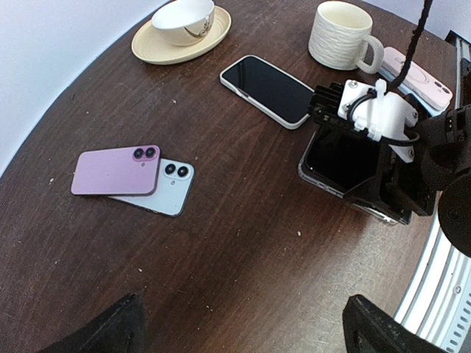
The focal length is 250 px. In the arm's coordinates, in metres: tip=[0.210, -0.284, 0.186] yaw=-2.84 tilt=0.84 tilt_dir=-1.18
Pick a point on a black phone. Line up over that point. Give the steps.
Black phone: pixel (342, 162)
Going straight down, the gripper lands at: (260, 297)
Gap right in the picture ~ 0.099 m
Gap up in the picture ~ 0.142 m
Picture right, in the arm's axes = (cos(yaw), sin(yaw)) = (cos(-2.84), sin(-2.84)) = (-0.955, -0.297)
Picture up, in the arm's axes = (-sin(yaw), cos(yaw)) = (0.297, -0.955)
Move = gap right * picture right + gap up * picture up = 0.099 * (-0.955, -0.297) + 0.142 * (0.297, -0.955) = (-0.052, -0.165) m
Goal = tip + move = (0.210, -0.284) + (-0.052, -0.165) = (0.158, -0.449) m
Distance to move = sqrt((-0.052)**2 + (-0.165)**2) = 0.173 m
Lined up to begin with (within 0.02 m)? 0.173 >= 0.02, so no
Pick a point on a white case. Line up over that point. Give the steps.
White case: pixel (268, 88)
Going straight down, the gripper lands at: (260, 297)
Gap right in the picture ~ 0.020 m
Gap up in the picture ~ 0.277 m
Picture right, in the arm's axes = (cos(yaw), sin(yaw)) = (cos(-2.84), sin(-2.84)) = (-0.955, -0.297)
Picture up, in the arm's axes = (-sin(yaw), cos(yaw)) = (0.297, -0.955)
Move = gap right * picture right + gap up * picture up = 0.020 * (-0.955, -0.297) + 0.277 * (0.297, -0.955) = (0.063, -0.270) m
Goal = tip + move = (0.210, -0.284) + (0.063, -0.270) = (0.273, -0.554) m
Distance to move = sqrt(0.063**2 + (-0.270)**2) = 0.277 m
Lined up to begin with (within 0.02 m)? 0.277 >= 0.02, so no
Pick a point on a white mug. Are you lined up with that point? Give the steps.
White mug: pixel (340, 35)
Going straight down, the gripper lands at: (260, 297)
Gap right in the picture ~ 0.132 m
Gap up in the picture ~ 0.331 m
Picture right, in the arm's axes = (cos(yaw), sin(yaw)) = (cos(-2.84), sin(-2.84)) = (-0.955, -0.297)
Picture up, in the arm's axes = (-sin(yaw), cos(yaw)) = (0.297, -0.955)
Move = gap right * picture right + gap up * picture up = 0.132 * (-0.955, -0.297) + 0.331 * (0.297, -0.955) = (-0.028, -0.355) m
Goal = tip + move = (0.210, -0.284) + (-0.028, -0.355) = (0.182, -0.639) m
Distance to move = sqrt((-0.028)**2 + (-0.355)**2) = 0.356 m
Lined up (within 0.02 m)? 0.356 >= 0.02, so no
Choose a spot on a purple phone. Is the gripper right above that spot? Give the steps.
Purple phone: pixel (116, 171)
Going straight down, the gripper lands at: (260, 297)
Gap right in the picture ~ -0.191 m
Gap up in the picture ~ 0.151 m
Picture right, in the arm's axes = (cos(yaw), sin(yaw)) = (cos(-2.84), sin(-2.84)) = (-0.955, -0.297)
Picture up, in the arm's axes = (-sin(yaw), cos(yaw)) = (0.297, -0.955)
Move = gap right * picture right + gap up * picture up = -0.191 * (-0.955, -0.297) + 0.151 * (0.297, -0.955) = (0.227, -0.087) m
Goal = tip + move = (0.210, -0.284) + (0.227, -0.087) = (0.437, -0.371) m
Distance to move = sqrt(0.227**2 + (-0.087)**2) = 0.243 m
Lined up (within 0.02 m)? 0.243 >= 0.02, so no
